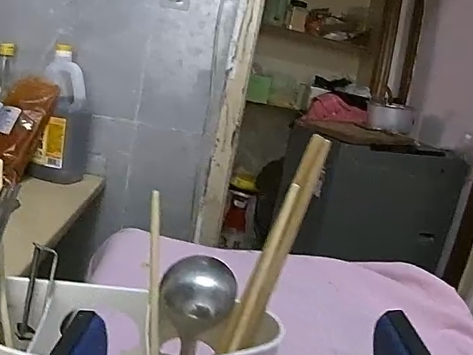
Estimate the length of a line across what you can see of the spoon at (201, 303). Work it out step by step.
Physical span ≈ 4.0 cm
Edges: (167, 315), (236, 292)
Apparent span = √((236 - 167)² + (315 - 292)²) = 73 px
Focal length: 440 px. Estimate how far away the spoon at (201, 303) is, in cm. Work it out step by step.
Distance from the camera = focal length · physical span / apparent span = 440 · 4.0 / 73 = 24.1 cm
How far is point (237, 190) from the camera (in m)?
2.055
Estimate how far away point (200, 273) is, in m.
0.245
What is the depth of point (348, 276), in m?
0.580
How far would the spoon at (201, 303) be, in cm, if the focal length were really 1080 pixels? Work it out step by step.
Distance from the camera = focal length · physical span / apparent span = 1080 · 4.0 / 73 = 59.2 cm
